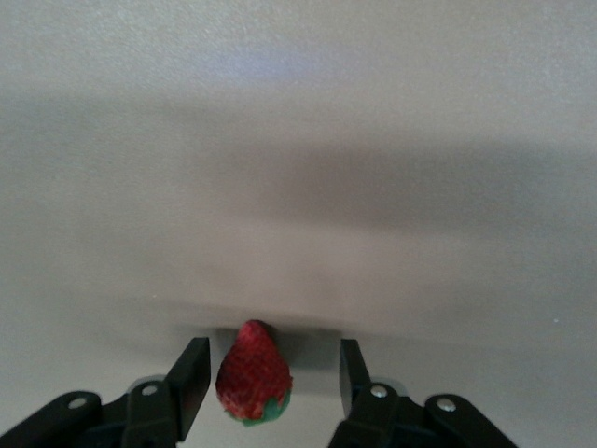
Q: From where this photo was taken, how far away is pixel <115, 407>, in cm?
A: Roughly 11.4 centimetres.
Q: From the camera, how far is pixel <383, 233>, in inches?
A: It's about 5.5 inches away.
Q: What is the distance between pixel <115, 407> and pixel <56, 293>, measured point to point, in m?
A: That's roughly 0.072 metres.
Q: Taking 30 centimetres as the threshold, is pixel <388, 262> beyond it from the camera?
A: nope
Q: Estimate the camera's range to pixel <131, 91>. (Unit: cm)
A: Roughly 13.0 centimetres from the viewpoint.
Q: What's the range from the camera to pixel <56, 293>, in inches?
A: About 6.2 inches.
